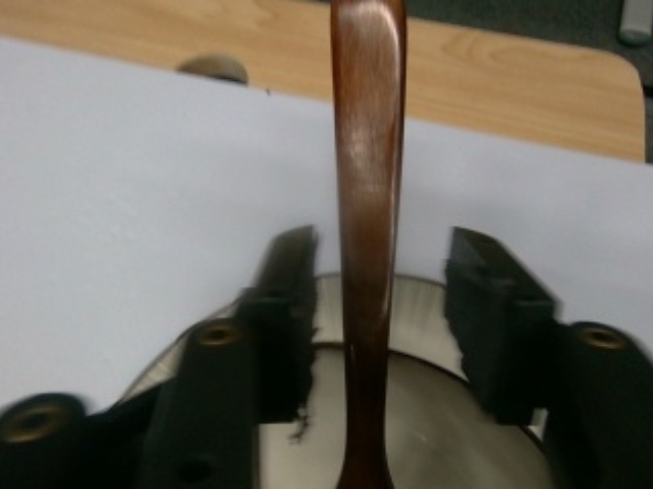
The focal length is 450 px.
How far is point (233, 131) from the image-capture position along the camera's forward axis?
229mm

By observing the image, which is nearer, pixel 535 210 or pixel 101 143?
pixel 535 210

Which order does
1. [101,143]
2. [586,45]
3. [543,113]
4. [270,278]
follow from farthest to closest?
[586,45], [543,113], [101,143], [270,278]

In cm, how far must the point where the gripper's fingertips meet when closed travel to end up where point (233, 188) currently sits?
12.1

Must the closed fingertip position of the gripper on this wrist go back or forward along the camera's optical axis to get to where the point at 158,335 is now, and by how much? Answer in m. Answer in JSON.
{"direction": "forward", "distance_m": 0.073}

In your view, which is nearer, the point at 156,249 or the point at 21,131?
the point at 156,249

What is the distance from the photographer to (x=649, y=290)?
18.4cm

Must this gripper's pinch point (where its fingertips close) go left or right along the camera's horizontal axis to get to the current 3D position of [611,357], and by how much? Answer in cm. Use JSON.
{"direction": "right", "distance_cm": 2.9}

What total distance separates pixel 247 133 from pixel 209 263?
7.3 cm

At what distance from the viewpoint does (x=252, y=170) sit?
0.22 metres

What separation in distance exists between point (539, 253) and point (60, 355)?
0.21 meters

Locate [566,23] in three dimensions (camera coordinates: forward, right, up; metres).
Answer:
(1.130, 0.625, 0.577)

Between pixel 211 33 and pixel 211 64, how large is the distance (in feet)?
0.09

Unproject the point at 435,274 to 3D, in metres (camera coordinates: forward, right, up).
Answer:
(0.191, 0.047, -0.013)

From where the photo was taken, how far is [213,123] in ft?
0.76

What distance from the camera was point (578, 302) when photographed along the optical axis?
183 mm

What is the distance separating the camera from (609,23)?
112.1cm

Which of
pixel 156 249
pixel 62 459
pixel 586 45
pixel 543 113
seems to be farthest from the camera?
pixel 586 45

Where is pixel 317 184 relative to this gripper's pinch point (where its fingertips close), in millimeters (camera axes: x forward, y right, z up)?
(101, -16, 35)

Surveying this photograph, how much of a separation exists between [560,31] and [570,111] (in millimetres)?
1089

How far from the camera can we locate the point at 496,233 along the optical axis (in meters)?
0.20

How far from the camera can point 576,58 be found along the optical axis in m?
0.27

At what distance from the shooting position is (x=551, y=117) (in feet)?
0.83

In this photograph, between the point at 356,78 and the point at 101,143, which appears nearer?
the point at 356,78

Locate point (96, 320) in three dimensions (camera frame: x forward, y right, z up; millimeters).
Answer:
(189, -97, -32)

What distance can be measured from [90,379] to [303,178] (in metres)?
0.12

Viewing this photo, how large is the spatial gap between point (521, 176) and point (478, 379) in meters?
0.15
